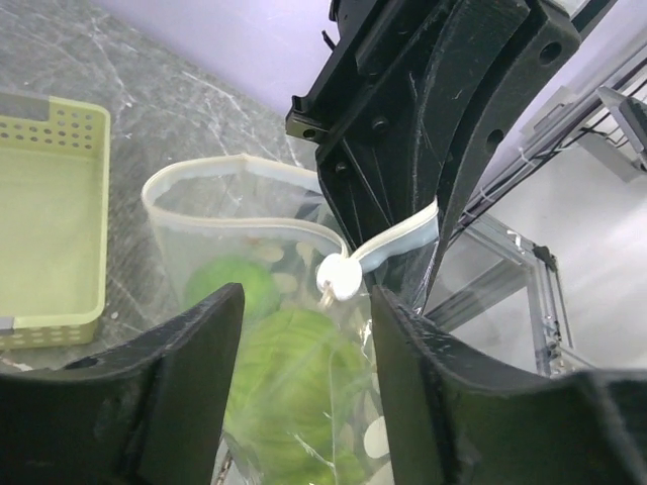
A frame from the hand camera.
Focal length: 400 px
[request] Let me know the depth of the round white zipper slider at (339, 275).
[reply] 5.2 in
[request] How long would a straight line from point (127, 310) to the round white zipper slider at (339, 275) be?
[reply] 15.3 in
[request] Straight-line distance, point (159, 450) to point (223, 329)?
[reply] 1.8 in
[request] Give the depth of point (19, 111) relative to the camera.
[reply] 18.2 in
[request] What's the camera depth reading for point (149, 253)?
[reply] 19.5 in
[request] How far into the scene is point (223, 329), counting from the camera?
[reply] 4.7 in
[request] Can you tell me whether point (127, 310) or point (159, 450) is closer to the camera?
[reply] point (159, 450)
